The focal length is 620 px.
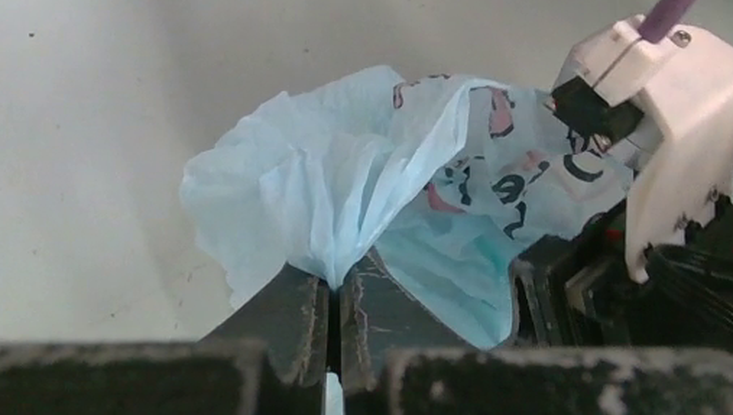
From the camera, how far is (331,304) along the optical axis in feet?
0.332

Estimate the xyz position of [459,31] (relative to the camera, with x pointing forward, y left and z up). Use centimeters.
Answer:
(52.7, -7.9, 15.2)

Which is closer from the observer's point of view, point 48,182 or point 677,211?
point 677,211

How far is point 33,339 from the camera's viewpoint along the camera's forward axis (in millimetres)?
426

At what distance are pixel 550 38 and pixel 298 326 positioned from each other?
1.612 feet

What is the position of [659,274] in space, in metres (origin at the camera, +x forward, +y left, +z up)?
(0.192, -0.088, -0.020)

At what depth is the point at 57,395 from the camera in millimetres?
33

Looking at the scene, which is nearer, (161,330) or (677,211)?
(677,211)

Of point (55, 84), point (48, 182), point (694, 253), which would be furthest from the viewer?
point (55, 84)

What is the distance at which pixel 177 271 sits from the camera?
44.4cm

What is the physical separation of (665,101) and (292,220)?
0.118 meters

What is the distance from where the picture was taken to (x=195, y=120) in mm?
498

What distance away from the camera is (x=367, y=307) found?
0.311 feet

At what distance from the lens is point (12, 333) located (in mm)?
429

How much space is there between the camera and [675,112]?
0.174 meters

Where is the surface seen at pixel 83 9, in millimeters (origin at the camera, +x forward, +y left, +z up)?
(552, 262, 183)

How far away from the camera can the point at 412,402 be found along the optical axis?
0.035 metres

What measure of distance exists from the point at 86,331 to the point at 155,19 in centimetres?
28.0

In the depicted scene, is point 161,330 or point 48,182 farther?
point 48,182

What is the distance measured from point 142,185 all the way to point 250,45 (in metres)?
0.154

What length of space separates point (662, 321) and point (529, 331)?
0.137 ft

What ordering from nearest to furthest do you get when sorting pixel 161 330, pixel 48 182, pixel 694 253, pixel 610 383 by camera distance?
pixel 610 383 → pixel 694 253 → pixel 161 330 → pixel 48 182

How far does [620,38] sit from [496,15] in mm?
378
